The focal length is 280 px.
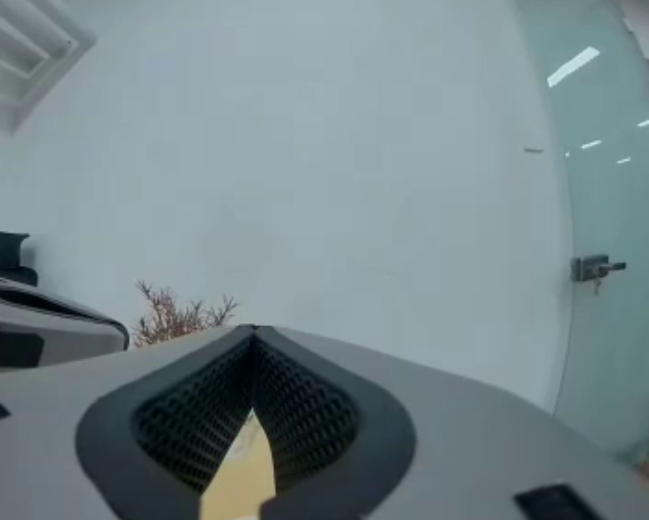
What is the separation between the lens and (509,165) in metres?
0.851

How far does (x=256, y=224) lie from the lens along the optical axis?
84.1cm

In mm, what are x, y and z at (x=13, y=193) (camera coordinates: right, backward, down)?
(-1442, -787, -233)

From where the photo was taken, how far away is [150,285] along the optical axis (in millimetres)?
847

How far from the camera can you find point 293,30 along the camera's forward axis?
30.83 inches

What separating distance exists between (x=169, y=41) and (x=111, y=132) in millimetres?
443

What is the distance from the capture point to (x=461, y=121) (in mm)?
834

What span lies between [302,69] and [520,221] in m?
0.888

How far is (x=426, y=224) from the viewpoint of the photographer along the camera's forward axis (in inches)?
33.79

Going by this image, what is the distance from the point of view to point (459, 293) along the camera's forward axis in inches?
34.61

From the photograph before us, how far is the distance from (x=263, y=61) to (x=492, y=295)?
1.091 meters

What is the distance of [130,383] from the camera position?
0.063 meters

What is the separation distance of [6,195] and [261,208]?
1.322 m

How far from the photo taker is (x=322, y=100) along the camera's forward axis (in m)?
0.813

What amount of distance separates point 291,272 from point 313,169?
12.88 inches

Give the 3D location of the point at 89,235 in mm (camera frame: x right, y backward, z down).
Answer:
(-878, -825, -52)

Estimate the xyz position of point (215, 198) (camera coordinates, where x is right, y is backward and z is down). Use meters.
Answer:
(-0.347, -0.830, -0.190)

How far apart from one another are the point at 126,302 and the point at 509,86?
1582 mm
